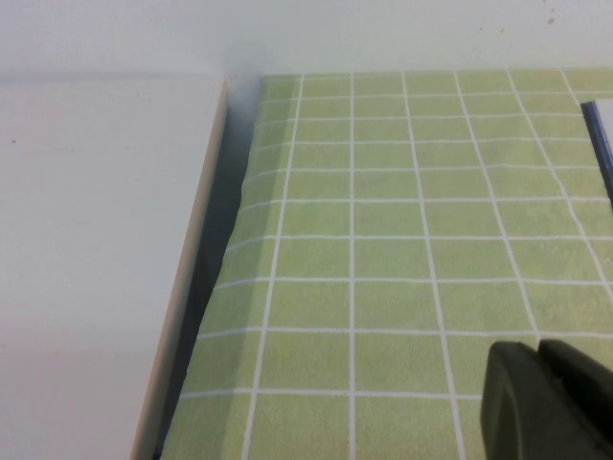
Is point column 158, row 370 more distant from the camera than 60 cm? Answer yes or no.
No
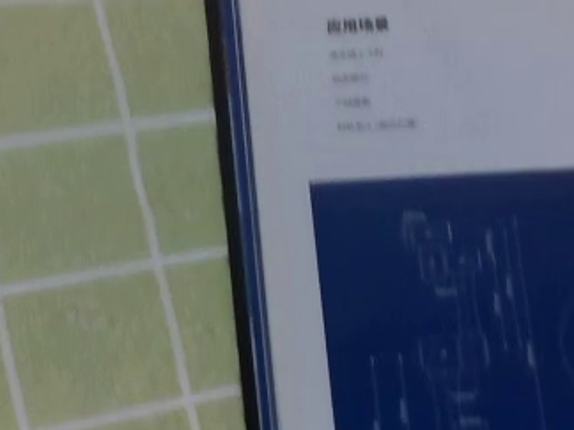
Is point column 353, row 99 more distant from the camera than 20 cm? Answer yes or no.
Yes
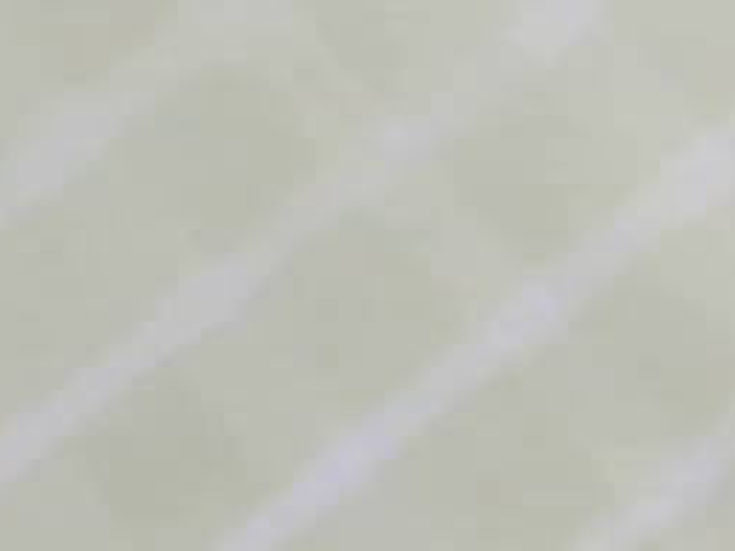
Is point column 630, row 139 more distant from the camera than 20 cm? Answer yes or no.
Yes
